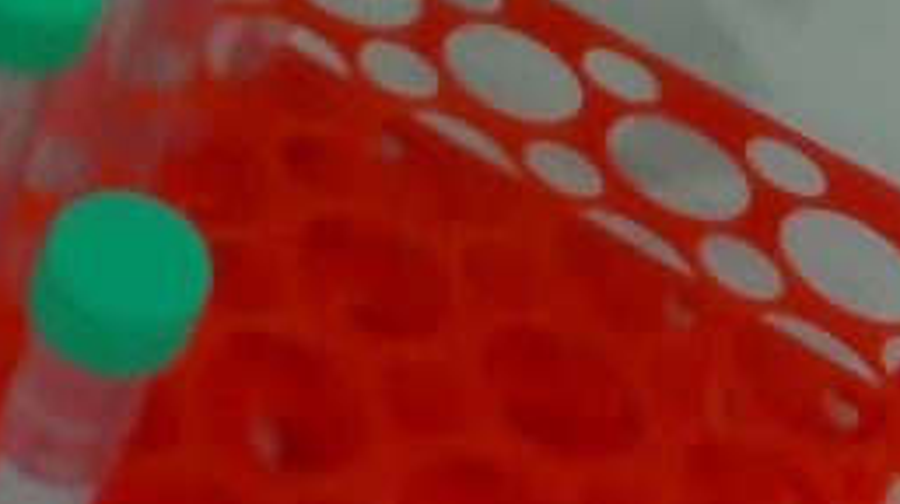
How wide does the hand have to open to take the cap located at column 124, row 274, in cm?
2.0
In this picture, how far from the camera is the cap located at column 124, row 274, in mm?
255
